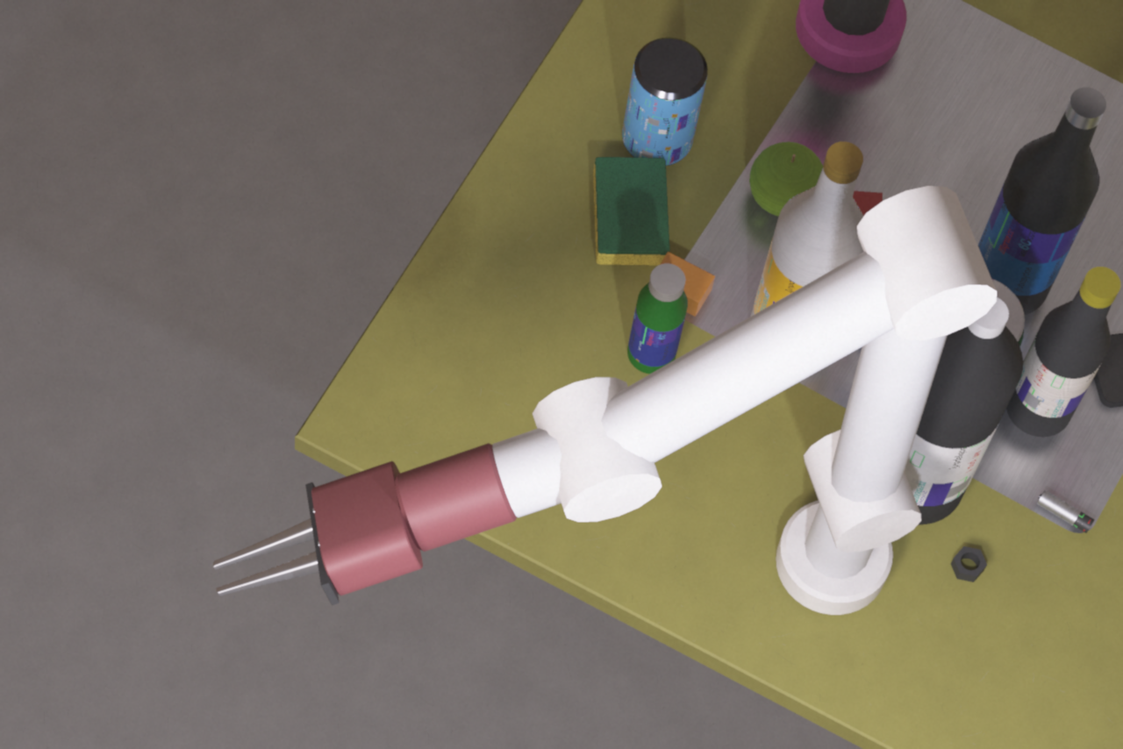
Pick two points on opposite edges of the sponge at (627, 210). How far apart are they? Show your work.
Physical size ≈ 6.5 cm
Endpoints: (595, 212), (667, 209)
Apparent size = sqrt((667 - 595)^2 + (212 - 209)^2) = 72 px
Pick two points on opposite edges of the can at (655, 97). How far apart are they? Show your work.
Physical size ≈ 6.4 cm
Endpoints: (629, 92), (699, 107)
Apparent size = sqrt((699 - 629)^2 + (107 - 92)^2) = 72 px
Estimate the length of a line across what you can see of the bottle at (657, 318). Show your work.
Physical size ≈ 4.3 cm
Endpoints: (634, 313), (683, 324)
Apparent size = sqrt((683 - 634)^2 + (324 - 313)^2) = 50 px
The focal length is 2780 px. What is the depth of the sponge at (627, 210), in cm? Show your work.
Depth = focal length * physical size / apparent size = 2780 * 6.5 / 72 = 251.0 cm
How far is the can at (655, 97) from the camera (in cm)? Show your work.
Depth = focal length * physical size / apparent size = 2780 * 6.4 / 72 = 247.1 cm
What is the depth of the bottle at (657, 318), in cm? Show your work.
Depth = focal length * physical size / apparent size = 2780 * 4.3 / 50 = 239.1 cm
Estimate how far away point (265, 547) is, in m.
2.035
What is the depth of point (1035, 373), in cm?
238.9
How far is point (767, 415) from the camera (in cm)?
245.8
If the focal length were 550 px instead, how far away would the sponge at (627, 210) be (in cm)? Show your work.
Depth = focal length * physical size / apparent size = 550 * 6.5 / 72 = 49.7 cm
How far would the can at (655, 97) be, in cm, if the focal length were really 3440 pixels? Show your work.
Depth = focal length * physical size / apparent size = 3440 * 6.4 / 72 = 305.8 cm
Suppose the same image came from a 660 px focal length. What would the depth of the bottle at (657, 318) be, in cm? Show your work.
Depth = focal length * physical size / apparent size = 660 * 4.3 / 50 = 56.8 cm
